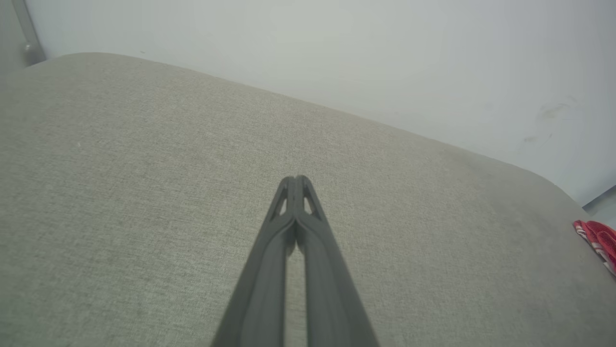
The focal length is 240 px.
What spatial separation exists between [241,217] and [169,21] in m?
0.562

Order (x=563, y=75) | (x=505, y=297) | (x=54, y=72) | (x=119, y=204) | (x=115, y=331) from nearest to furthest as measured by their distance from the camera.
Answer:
(x=115, y=331) → (x=119, y=204) → (x=505, y=297) → (x=54, y=72) → (x=563, y=75)

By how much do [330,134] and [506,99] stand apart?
591 mm

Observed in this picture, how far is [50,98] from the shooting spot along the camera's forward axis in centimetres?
27.0

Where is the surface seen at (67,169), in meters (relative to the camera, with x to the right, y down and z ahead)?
(-0.216, 0.003, 0.204)

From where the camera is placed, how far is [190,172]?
239 millimetres

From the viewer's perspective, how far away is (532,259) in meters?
0.288

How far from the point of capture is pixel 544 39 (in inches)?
20.82

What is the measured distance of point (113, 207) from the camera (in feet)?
0.627

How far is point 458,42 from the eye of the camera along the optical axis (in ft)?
1.787

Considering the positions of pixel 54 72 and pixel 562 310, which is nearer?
pixel 562 310

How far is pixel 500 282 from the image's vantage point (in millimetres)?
248

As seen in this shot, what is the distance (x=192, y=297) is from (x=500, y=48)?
77.2 centimetres

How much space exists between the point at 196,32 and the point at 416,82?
0.558 meters

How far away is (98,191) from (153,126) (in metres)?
0.103

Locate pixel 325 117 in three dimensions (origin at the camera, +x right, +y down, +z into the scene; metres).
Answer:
(0.033, -0.087, 0.425)

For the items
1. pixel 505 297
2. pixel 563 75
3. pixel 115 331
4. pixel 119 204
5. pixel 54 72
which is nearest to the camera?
pixel 115 331

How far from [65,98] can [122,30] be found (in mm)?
398

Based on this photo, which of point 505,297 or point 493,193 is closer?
point 505,297

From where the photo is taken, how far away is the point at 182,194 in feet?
0.713

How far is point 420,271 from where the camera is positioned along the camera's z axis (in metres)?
0.231

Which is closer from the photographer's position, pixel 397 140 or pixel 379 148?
pixel 379 148

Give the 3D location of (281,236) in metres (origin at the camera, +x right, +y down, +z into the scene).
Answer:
(-0.008, 0.022, 0.074)
